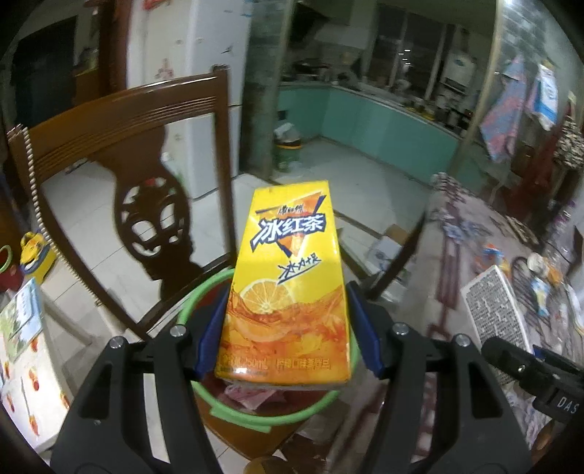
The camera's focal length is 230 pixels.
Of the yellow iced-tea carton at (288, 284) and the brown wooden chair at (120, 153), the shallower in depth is the yellow iced-tea carton.
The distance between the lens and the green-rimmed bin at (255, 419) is one hundred eighty-six millimetres.
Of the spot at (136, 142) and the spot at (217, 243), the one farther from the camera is the spot at (217, 243).
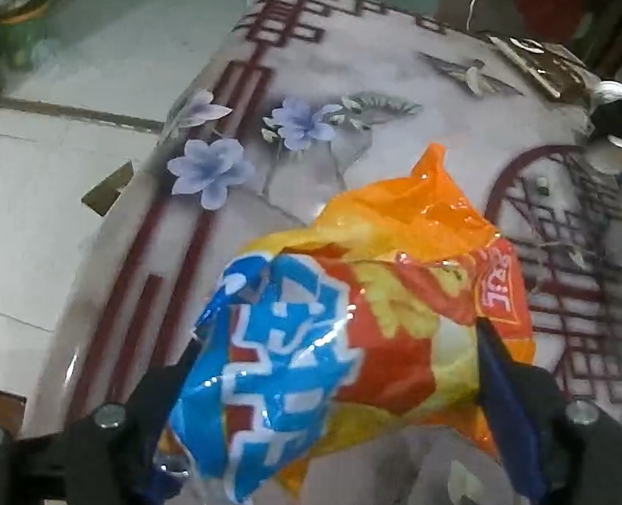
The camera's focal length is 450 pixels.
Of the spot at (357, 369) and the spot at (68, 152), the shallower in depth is the spot at (357, 369).
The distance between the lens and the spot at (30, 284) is nine hundred seventy-eight millimetres.
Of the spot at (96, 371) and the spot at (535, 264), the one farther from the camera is the spot at (535, 264).
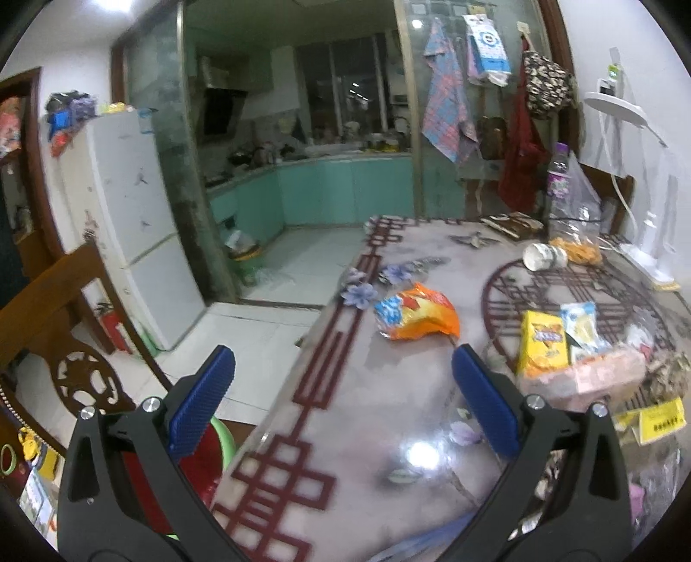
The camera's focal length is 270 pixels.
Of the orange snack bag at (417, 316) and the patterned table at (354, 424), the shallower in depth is the patterned table.
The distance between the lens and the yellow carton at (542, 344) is two hundred thirty-four millimetres.
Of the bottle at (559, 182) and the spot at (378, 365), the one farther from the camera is the bottle at (559, 182).
